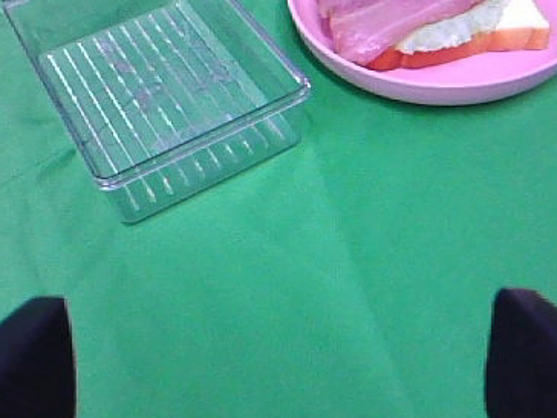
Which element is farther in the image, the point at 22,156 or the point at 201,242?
the point at 22,156

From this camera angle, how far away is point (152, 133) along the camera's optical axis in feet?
1.58

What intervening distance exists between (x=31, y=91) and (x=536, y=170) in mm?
332

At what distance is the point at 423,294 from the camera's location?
1.317 ft

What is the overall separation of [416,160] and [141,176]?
16.5 cm

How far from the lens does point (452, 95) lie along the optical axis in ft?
1.49

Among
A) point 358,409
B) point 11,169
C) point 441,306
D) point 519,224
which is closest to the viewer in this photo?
point 358,409

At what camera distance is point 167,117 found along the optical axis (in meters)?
0.49

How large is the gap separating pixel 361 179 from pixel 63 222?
0.581 ft

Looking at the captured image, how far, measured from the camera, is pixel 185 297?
41.0cm

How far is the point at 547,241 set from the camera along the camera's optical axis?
0.42 meters

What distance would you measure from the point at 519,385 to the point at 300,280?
303 mm

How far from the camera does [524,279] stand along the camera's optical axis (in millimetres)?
403

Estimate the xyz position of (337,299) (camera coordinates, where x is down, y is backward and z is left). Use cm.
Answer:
(4.7, -40.3, -3.1)

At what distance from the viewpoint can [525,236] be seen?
418 mm

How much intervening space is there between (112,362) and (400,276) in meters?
0.16

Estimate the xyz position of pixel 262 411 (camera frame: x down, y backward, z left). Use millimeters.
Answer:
(96, -371, 8)

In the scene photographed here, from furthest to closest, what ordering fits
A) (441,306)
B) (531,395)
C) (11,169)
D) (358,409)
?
(11,169), (441,306), (358,409), (531,395)

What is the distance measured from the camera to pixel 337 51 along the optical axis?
49.6cm

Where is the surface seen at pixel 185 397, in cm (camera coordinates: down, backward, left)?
(9.1, -37.7, 4.5)

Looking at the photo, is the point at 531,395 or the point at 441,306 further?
the point at 441,306

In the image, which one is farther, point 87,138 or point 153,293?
point 87,138

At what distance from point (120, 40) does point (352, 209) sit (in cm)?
22.3
